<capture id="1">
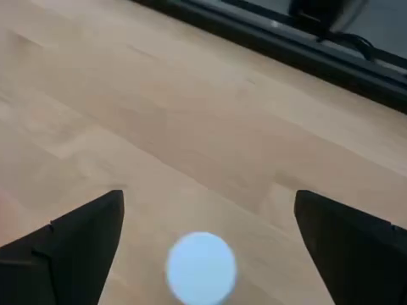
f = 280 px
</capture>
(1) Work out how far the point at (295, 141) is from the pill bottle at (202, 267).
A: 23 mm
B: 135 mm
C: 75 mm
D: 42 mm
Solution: B
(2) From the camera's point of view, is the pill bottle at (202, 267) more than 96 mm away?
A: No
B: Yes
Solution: B
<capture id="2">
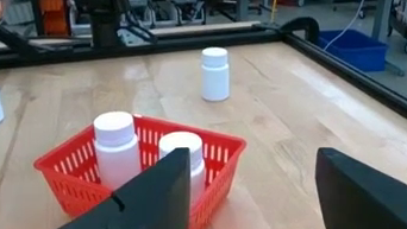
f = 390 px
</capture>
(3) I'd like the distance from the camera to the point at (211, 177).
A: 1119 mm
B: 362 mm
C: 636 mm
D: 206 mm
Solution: B
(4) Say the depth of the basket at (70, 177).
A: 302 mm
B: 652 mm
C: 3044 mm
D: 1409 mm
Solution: A
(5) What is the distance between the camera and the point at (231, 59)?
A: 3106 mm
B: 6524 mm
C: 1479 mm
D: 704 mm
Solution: D
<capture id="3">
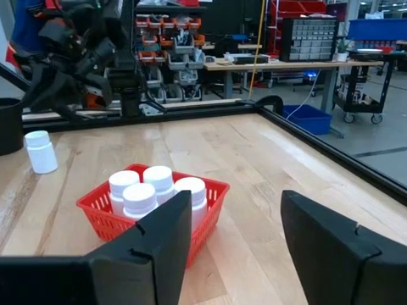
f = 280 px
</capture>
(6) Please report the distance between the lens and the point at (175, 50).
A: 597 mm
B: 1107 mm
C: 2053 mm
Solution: C
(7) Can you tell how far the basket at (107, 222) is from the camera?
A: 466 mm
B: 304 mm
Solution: B
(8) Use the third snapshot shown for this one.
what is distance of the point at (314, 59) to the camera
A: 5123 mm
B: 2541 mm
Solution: B
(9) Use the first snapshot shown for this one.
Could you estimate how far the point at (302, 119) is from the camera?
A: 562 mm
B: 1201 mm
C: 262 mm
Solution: C
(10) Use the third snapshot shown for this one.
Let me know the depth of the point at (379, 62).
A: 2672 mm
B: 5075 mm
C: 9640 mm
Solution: A
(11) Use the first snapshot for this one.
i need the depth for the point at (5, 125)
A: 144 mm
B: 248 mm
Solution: B
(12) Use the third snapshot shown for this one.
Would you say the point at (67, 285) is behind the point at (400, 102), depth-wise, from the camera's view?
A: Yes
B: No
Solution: B
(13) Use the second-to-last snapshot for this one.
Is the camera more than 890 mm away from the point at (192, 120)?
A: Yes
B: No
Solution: B
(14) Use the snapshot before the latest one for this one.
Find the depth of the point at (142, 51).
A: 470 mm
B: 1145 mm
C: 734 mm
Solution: C
